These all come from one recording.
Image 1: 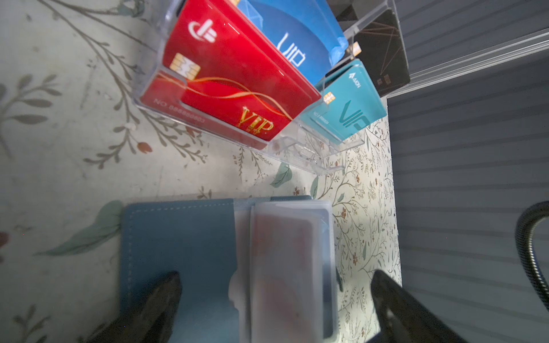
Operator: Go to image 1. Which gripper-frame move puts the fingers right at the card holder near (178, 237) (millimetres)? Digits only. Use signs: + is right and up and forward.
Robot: [-51, 12, 17]
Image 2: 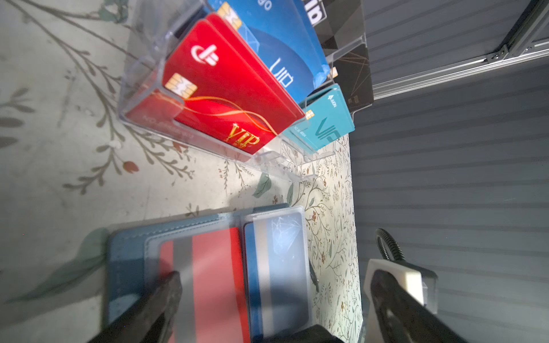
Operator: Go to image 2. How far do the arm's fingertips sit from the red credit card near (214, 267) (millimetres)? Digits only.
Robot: 43
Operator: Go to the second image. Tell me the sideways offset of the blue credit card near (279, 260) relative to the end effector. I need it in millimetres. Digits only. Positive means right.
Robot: 5
